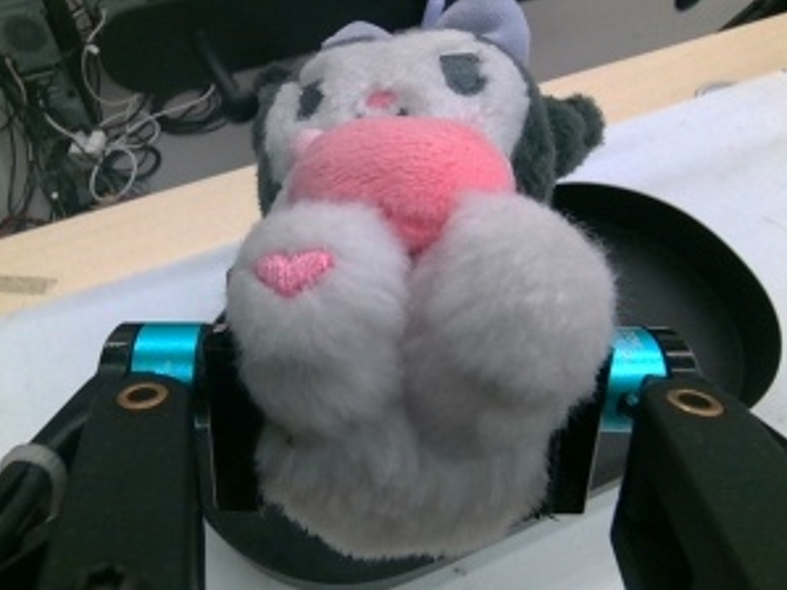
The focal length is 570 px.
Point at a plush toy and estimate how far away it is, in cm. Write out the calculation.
Location: (422, 298)
Opposite edges: (231, 288), (603, 263)
Size in pixels = √((603 - 231)² + (288 - 263)²) = 373 px
Actual size ≈ 4.4 cm
Depth = focal length · actual size / size in pixels = 570 · 4.4 / 373 = 6.7 cm
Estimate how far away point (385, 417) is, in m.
0.068
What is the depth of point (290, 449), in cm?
7.3
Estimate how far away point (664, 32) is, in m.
1.675
